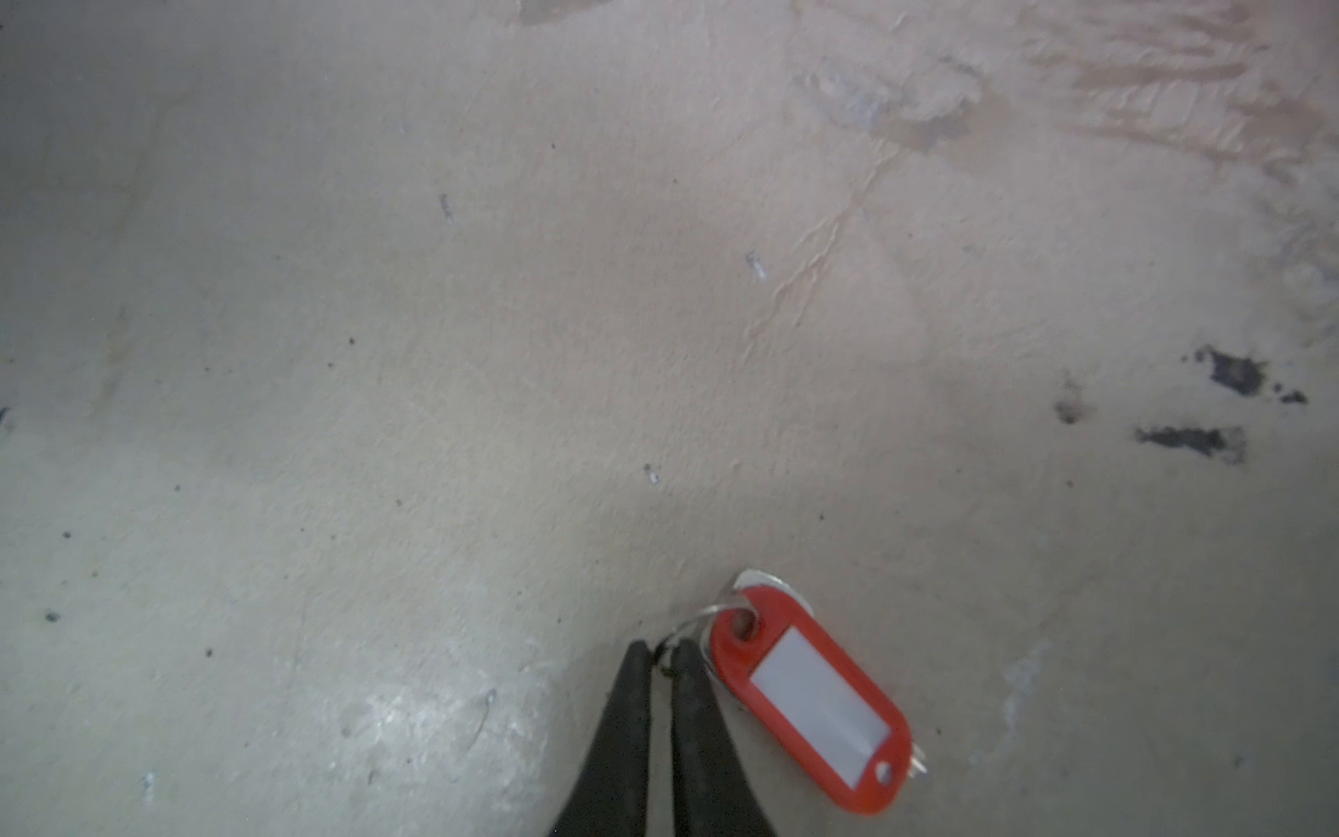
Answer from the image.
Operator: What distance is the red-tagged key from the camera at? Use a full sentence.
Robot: In camera coordinates, the red-tagged key has a depth of 3.8 in.
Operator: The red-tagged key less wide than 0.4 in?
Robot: no
